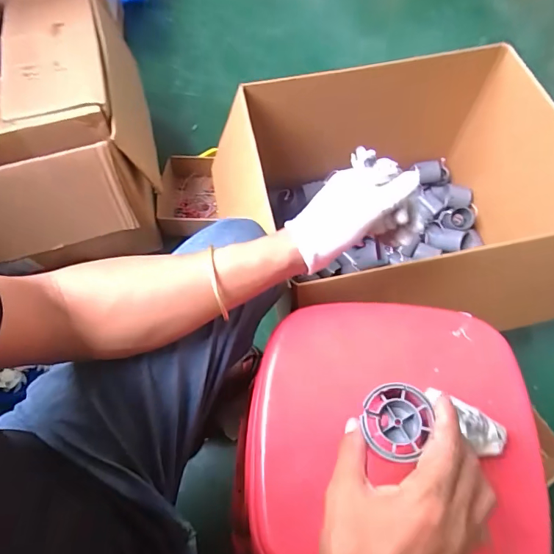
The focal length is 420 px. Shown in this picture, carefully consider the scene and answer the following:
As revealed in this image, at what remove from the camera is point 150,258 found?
1.300 feet

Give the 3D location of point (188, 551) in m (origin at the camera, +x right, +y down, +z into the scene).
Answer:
(-0.076, 0.237, 0.365)

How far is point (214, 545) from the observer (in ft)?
2.38

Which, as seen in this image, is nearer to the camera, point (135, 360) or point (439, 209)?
point (135, 360)

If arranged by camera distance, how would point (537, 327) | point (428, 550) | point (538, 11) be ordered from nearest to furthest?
point (428, 550) < point (537, 327) < point (538, 11)

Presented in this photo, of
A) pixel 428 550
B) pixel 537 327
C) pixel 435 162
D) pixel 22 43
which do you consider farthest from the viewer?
pixel 435 162

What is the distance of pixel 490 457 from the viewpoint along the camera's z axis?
377 millimetres

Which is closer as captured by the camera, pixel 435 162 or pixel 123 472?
pixel 123 472

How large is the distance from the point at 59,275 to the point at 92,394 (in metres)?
0.12

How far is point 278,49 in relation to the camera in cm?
132.8

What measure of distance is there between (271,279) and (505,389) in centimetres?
25.9

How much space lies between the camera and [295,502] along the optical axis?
37.1 cm

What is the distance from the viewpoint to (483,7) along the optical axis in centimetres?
133.4

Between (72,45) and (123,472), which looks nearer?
(123,472)

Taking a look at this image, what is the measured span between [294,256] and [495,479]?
10.51 inches

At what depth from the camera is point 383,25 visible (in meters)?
1.41

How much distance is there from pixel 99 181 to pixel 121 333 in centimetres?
44.8

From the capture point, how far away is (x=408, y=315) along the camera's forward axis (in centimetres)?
45.8

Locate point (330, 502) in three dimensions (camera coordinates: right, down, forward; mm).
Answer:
(35, 149, 278)

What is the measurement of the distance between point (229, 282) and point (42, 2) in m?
0.83

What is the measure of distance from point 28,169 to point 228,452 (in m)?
0.61

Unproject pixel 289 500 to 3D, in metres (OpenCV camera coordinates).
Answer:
(0.012, 0.198, 0.372)

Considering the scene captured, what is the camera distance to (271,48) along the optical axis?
1.32 metres
